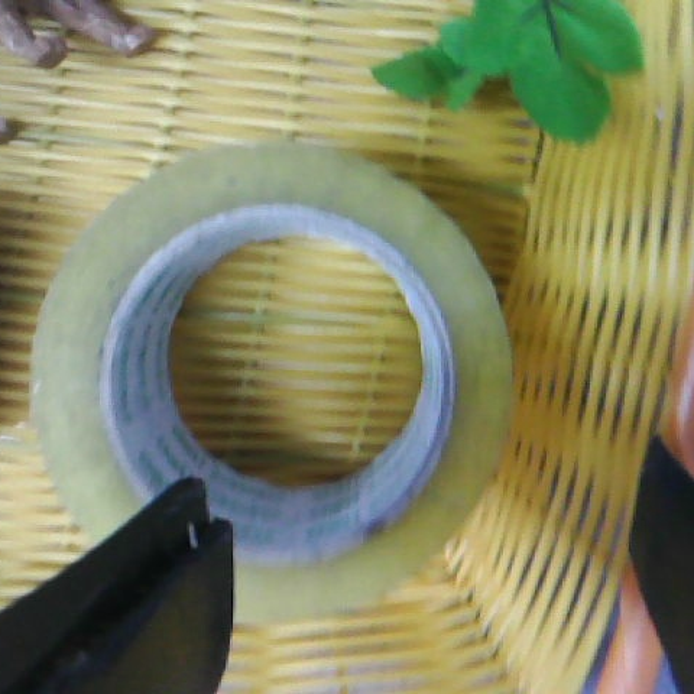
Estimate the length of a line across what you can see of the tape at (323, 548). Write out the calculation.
Physical span ≈ 11.0 cm
Edges: (69, 257), (481, 490)
Apparent span = √((481 − 69)² + (490 − 257)²) = 473 px
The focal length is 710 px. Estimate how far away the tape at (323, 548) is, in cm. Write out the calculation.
Depth = focal length × physical span ÷ apparent span = 710 × 11.0 ÷ 473 = 16.5 cm
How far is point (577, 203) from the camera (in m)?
0.197
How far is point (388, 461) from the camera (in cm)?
20.2
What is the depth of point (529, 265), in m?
0.214
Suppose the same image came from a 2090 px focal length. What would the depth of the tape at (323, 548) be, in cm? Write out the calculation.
Depth = focal length × physical span ÷ apparent span = 2090 × 11.0 ÷ 473 = 48.6 cm
